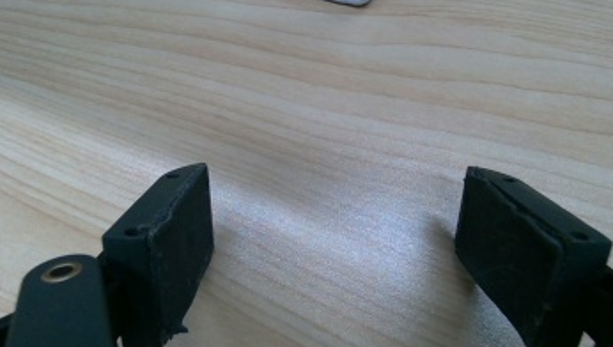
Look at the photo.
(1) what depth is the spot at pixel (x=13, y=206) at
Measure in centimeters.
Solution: 10.9 cm
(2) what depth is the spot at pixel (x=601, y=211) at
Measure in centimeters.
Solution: 11.1 cm
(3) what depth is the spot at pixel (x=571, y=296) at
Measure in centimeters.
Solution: 6.3 cm
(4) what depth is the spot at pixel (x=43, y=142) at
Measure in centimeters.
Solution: 12.0 cm
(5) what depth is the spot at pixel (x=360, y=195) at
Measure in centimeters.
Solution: 11.2 cm
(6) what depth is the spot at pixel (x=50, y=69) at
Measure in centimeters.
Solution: 13.5 cm
